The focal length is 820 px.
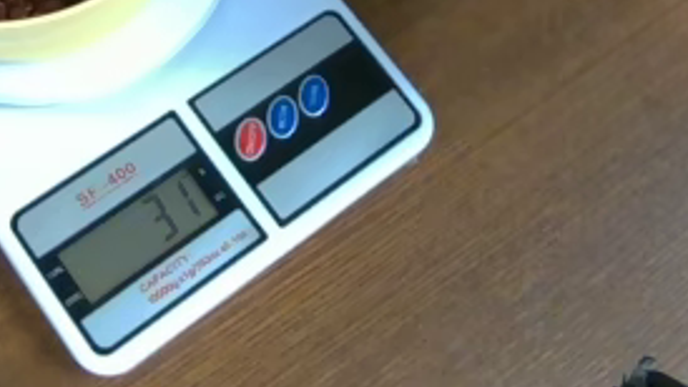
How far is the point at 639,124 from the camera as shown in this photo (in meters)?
0.34

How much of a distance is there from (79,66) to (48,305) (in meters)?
0.08

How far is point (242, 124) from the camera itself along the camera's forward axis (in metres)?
0.29

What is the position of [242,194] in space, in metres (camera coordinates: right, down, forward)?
(-0.036, 0.000, 0.283)

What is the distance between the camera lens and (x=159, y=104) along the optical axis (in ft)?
0.93

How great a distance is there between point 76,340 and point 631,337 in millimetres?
193

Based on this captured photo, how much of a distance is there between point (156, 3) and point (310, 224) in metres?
0.09

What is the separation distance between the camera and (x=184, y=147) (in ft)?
0.92

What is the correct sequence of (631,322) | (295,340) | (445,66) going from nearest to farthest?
(295,340) → (631,322) → (445,66)

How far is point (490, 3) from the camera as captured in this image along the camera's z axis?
0.35m

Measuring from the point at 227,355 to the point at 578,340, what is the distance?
12.4 cm

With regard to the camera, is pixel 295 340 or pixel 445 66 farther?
pixel 445 66

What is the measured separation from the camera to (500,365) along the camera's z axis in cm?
29.8

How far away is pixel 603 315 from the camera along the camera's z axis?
0.31 m

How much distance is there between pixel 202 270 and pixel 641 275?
0.531ft

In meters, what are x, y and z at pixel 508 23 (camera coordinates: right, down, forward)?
(0.068, -0.071, 0.345)

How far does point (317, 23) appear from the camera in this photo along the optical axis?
1.001 ft

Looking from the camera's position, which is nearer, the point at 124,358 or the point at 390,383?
the point at 124,358

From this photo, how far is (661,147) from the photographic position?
0.34 m

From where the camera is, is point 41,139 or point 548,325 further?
point 548,325

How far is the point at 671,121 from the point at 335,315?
0.523ft

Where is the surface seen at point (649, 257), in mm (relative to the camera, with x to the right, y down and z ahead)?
(112, 23, 321)

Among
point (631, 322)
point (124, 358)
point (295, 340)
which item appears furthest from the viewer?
point (631, 322)
